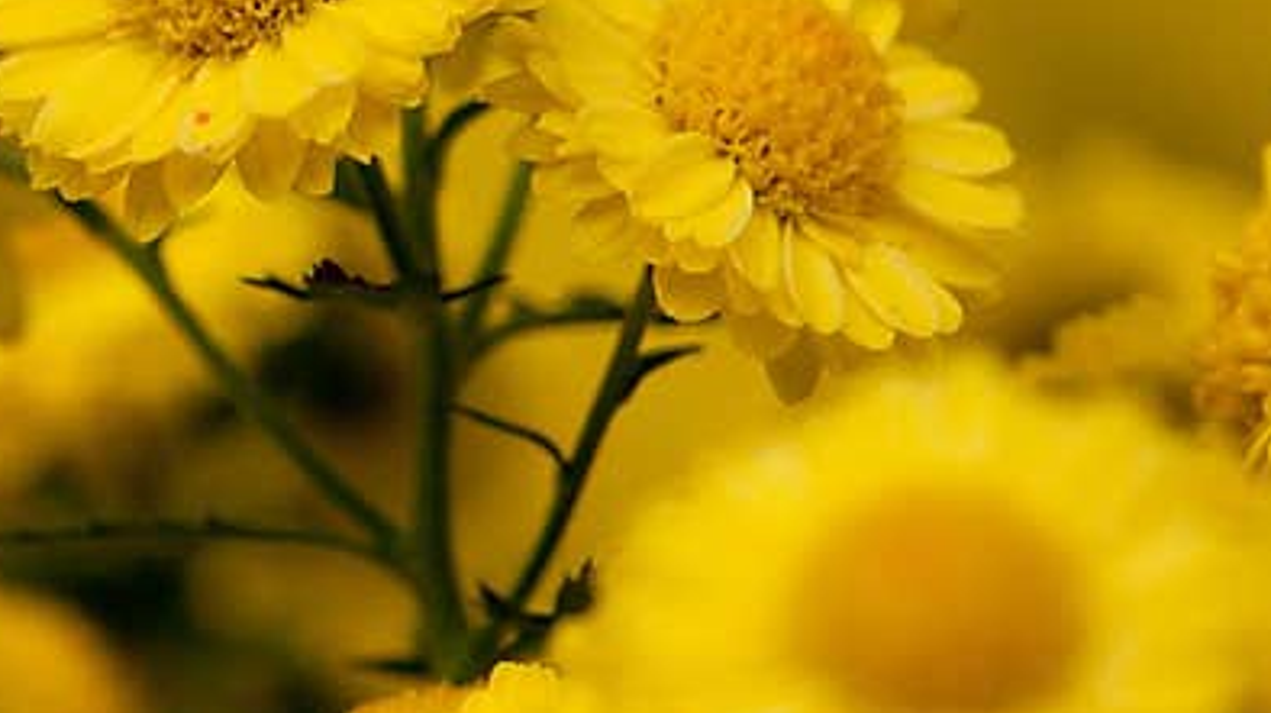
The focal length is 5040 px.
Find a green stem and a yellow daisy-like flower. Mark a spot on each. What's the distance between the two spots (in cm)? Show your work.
Green stem: at (430, 404), depth ≈ 31.5 cm
Yellow daisy-like flower: at (943, 650), depth ≈ 24.0 cm
Gap across the image ≈ 2.1 cm
Depth gap = 31.5 - 24.0 = 7.5 cm
Total distance = sqrt(gap across the image^2 + depth gap^2) = sqrt(2.1^2 + 7.5^2) = 7.8 cm
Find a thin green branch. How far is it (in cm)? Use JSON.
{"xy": [572, 475], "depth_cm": 31.3}
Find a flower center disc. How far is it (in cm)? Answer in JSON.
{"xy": [940, 608], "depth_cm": 24.2}
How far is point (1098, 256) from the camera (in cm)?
38.9
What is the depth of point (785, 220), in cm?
29.3
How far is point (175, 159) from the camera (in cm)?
29.3
